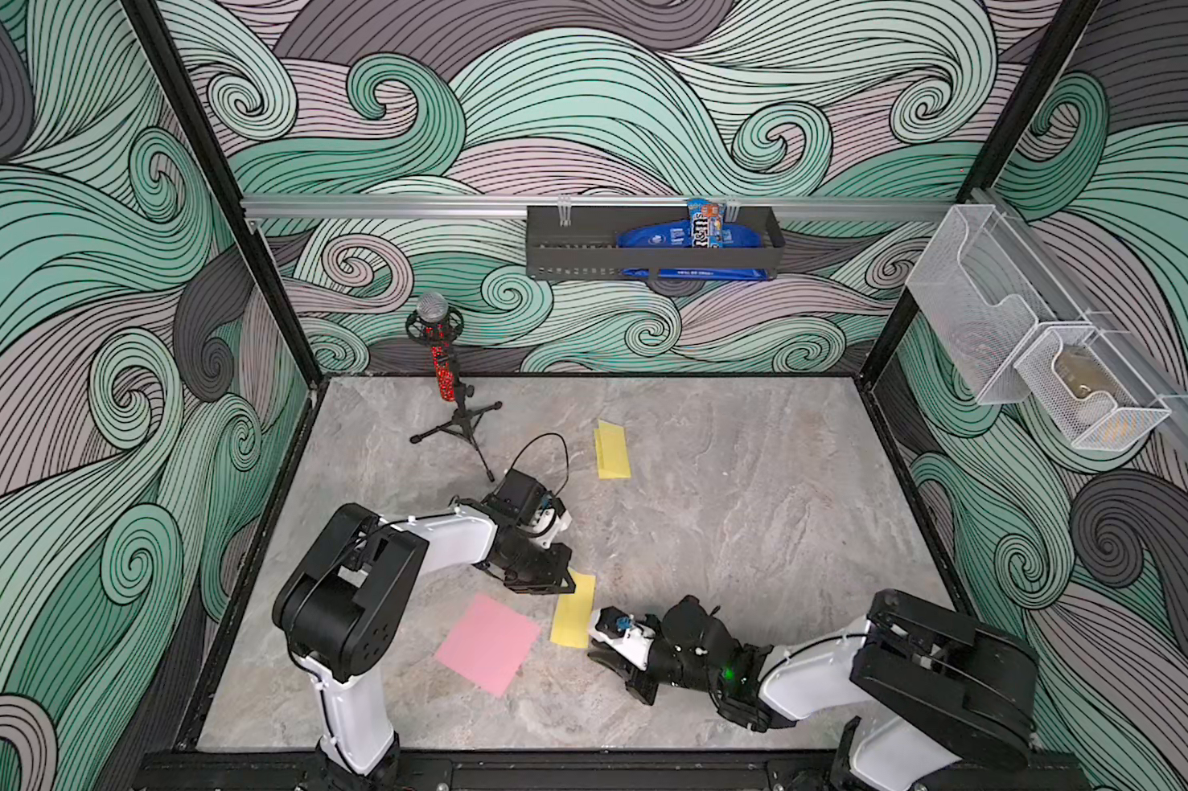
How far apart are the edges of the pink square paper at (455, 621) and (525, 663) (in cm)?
12.4
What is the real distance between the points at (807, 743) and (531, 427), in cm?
68.2
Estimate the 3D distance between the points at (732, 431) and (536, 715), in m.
0.63
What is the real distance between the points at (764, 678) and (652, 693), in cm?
19.4
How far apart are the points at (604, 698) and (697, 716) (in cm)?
13.0
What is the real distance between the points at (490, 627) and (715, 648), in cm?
38.1
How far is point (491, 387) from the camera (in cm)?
121.9
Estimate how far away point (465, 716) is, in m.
0.81
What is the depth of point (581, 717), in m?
0.81
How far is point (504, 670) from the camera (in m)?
0.85
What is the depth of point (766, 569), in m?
0.95
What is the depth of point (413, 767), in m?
0.76
